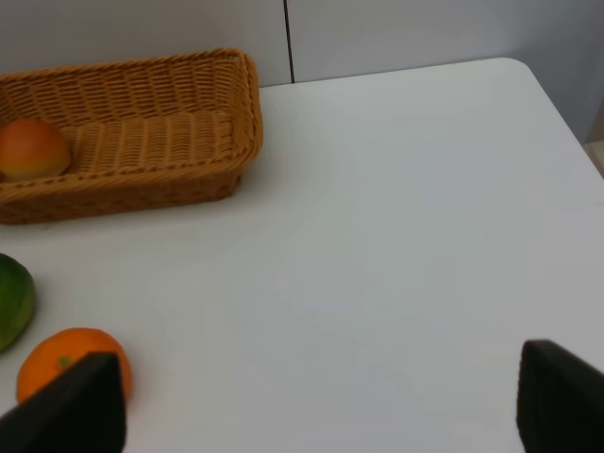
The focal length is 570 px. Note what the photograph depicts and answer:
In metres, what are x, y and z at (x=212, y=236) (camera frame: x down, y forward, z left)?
(0.008, 0.517, 0.082)

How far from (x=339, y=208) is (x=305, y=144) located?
0.330ft

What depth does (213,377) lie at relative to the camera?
41.8 cm

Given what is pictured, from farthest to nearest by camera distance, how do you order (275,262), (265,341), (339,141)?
(339,141) > (275,262) > (265,341)

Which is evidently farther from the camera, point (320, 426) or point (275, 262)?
point (275, 262)

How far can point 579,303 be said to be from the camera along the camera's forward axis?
0.439 m

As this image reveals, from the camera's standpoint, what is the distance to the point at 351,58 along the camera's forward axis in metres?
0.660

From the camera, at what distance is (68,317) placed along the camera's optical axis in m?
0.466

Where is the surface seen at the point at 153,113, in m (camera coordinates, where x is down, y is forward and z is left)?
(-0.127, 0.642, 0.167)

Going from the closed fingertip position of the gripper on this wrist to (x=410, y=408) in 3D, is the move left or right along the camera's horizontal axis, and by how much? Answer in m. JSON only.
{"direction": "right", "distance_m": 0.069}

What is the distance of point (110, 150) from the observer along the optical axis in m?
0.606

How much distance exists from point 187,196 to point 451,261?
0.243 m

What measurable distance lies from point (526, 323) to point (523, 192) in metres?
0.146

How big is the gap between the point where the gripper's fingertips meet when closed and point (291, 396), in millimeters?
296

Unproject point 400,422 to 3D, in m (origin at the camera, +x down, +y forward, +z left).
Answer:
(0.129, 0.383, -0.064)

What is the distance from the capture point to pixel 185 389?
1.358 ft

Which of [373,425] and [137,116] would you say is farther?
[137,116]

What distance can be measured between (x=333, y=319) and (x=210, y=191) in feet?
0.567

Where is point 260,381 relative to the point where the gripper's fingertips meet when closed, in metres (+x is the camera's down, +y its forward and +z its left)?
(0.080, 0.293, 0.034)

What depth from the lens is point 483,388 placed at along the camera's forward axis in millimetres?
396

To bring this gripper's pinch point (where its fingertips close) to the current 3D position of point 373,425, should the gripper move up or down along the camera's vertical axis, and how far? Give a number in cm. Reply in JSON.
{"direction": "down", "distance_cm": 10.1}

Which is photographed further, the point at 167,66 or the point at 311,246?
the point at 167,66

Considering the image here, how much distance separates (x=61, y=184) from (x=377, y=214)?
0.890 ft

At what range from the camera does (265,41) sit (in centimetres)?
63.3

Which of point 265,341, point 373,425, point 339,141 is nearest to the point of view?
point 373,425

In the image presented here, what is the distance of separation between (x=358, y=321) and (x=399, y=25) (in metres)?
0.357

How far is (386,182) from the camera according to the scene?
549 mm
